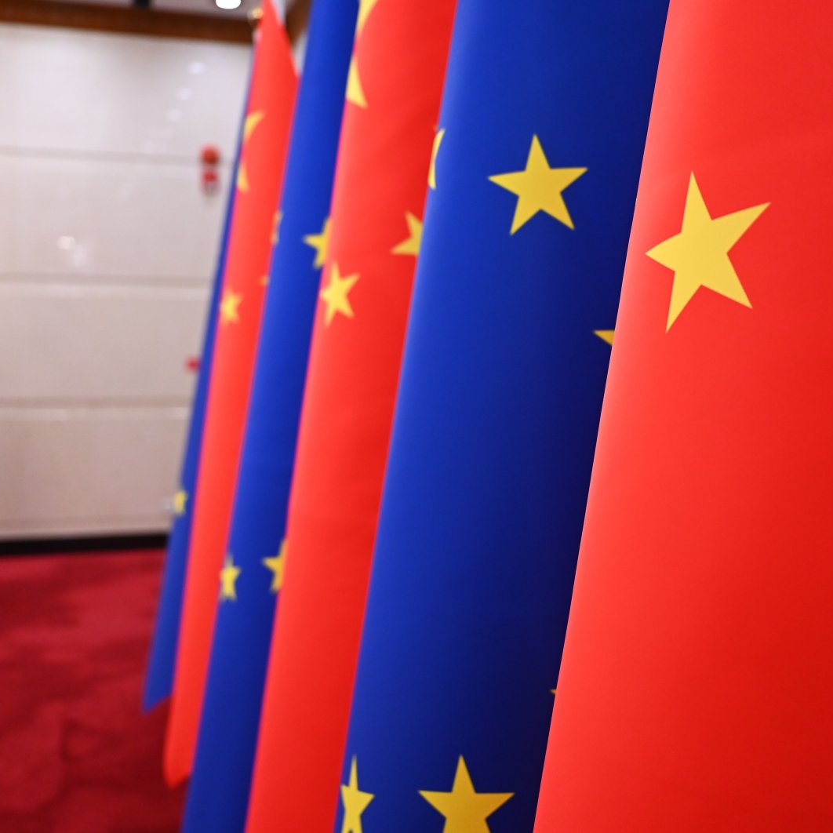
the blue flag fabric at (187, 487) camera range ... 3.43 metres
